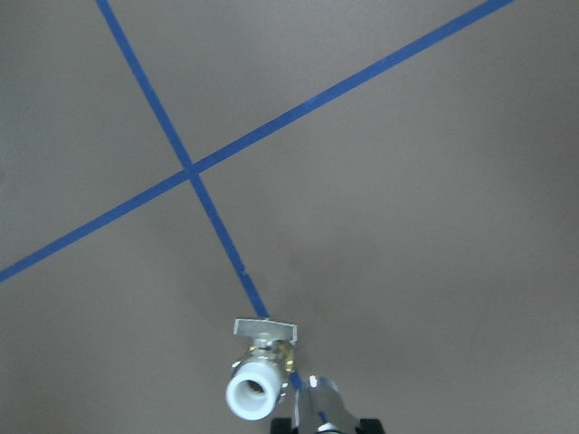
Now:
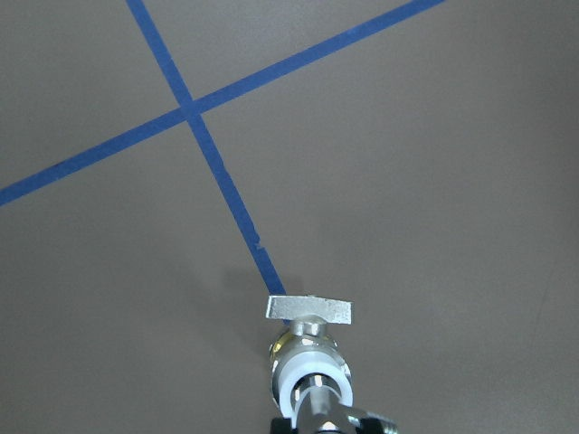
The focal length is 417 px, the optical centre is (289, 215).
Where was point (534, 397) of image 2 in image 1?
[468, 398]
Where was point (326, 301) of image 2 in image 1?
[277, 324]
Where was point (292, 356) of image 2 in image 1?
[244, 365]
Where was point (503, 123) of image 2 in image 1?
[446, 170]
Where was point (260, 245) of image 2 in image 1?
[245, 272]
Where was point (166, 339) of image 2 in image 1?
[182, 338]
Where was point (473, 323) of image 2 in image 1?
[415, 337]
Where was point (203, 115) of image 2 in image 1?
[200, 174]
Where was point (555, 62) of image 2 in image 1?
[498, 112]
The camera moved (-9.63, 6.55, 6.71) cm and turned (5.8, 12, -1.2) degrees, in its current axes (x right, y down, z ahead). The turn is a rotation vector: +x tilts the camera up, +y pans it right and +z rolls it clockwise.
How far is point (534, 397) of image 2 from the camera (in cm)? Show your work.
Same point in image 1: (468, 398)
Lens distortion: small
Corrected for the turn = (468, 398) rotated by (-5.8, -12, 1.2) degrees = (374, 440)
Shift in x = 374 - 534 = -160 px
Pixels from centre = 374 - 289 = 85 px
Depth = (focal length × move right - pixels from centre × move ahead) / shift = (417 × (-9.63) - 85 × 6.71) / (-160) = (-4015.71 - 570.35) / (-160) = -4586.06 / (-160) = 28.7 cm
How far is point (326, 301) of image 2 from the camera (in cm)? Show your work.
Same point in image 1: (277, 324)
Lens distortion: small
Corrected for the turn = (277, 324) rotated by (-5.8, -12, 1.2) degrees = (183, 373)
Shift in x = 183 - 326 = -143 px
Pixels from centre = 183 - 289 = -106 px
Depth = (focal length × move right - pixels from centre × move ahead) / shift = (417 × (-9.63) - (-106) × 6.71) / (-143) = (-4015.71 - (-711.26)) / (-143) = -3304.45 / (-143) = 23.1 cm
